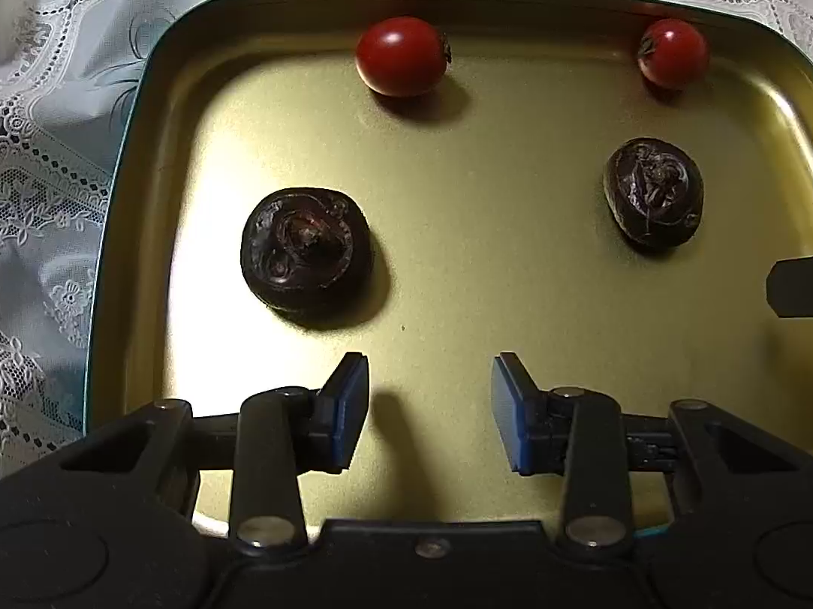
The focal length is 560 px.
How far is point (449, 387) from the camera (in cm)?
18.7
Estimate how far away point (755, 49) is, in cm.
24.2
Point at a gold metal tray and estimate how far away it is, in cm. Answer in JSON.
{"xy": [480, 195], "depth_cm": 21.6}
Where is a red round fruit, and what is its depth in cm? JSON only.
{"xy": [672, 56], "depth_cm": 22.7}
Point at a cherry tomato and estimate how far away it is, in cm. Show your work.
Position in the image: (404, 56)
Opposite edges: (357, 67), (448, 46)
Apparent size = √((448 - 357)² + (67 - 46)²) = 93 px
Real size ≈ 3.7 cm
Distance = focal length × real size / apparent size = 560 × 3.7 / 93 = 22.3 cm
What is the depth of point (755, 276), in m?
0.213
